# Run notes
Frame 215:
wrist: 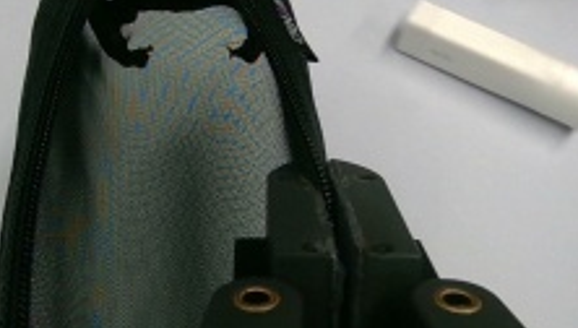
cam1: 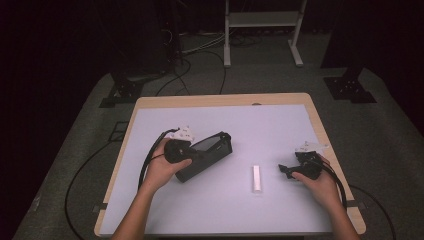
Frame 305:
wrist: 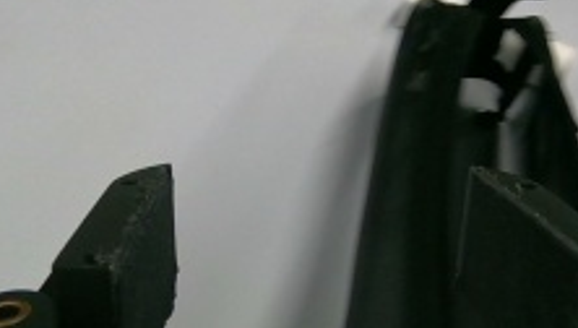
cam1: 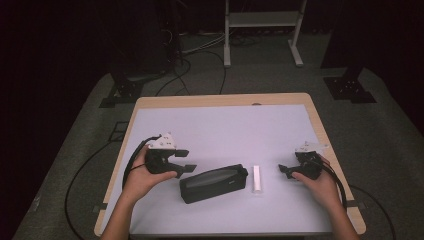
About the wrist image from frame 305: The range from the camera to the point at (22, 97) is 26.4 cm.
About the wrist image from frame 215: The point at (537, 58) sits 25.2 cm from the camera.
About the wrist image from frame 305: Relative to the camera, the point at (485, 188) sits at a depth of 9.4 cm.
